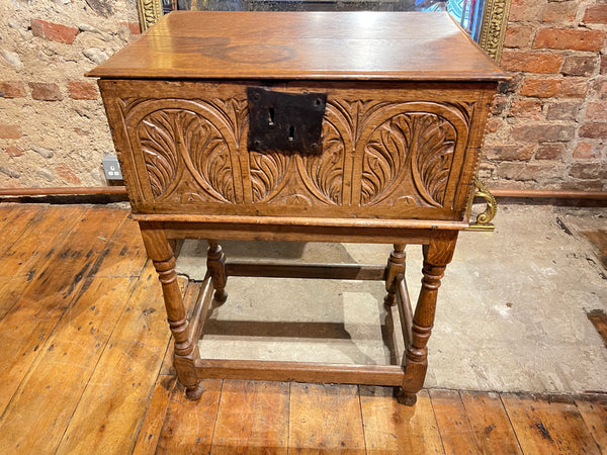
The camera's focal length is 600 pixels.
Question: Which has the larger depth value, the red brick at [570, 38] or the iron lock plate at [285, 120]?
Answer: I think the red brick.

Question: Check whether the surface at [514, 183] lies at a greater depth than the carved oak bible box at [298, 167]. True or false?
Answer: true

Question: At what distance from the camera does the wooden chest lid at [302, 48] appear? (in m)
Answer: That's 1.109 meters.

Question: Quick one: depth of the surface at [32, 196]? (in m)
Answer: Roughly 2.072 meters from the viewpoint.

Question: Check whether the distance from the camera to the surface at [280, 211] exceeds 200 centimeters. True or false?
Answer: false

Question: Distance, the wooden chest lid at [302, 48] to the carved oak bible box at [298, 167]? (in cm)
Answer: ~22.8 centimeters

